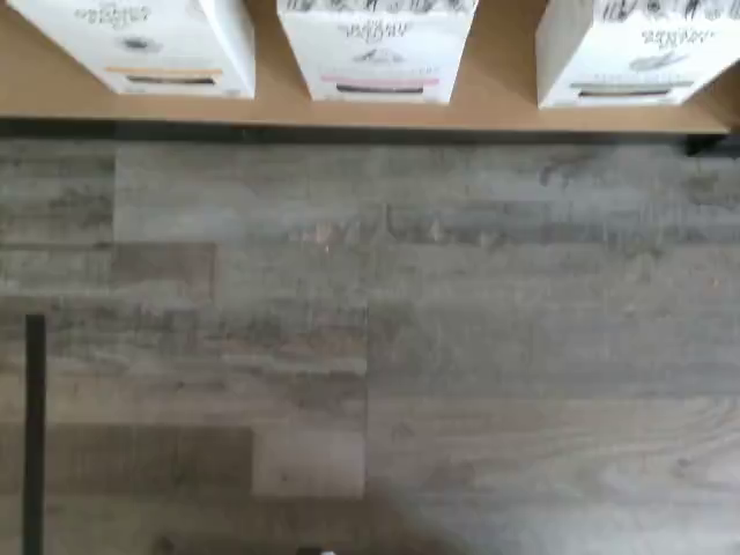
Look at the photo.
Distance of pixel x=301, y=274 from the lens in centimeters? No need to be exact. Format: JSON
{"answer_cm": 67}
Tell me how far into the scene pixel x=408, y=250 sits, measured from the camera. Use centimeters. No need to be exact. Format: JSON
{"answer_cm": 67}
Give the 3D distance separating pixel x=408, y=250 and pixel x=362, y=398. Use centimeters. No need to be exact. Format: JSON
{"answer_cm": 15}
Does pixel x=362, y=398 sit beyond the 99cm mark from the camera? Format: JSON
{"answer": false}
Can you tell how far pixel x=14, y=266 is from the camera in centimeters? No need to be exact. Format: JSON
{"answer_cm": 67}
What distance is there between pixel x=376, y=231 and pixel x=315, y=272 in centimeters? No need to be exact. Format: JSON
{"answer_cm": 7}
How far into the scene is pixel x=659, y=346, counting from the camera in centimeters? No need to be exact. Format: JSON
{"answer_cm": 66}
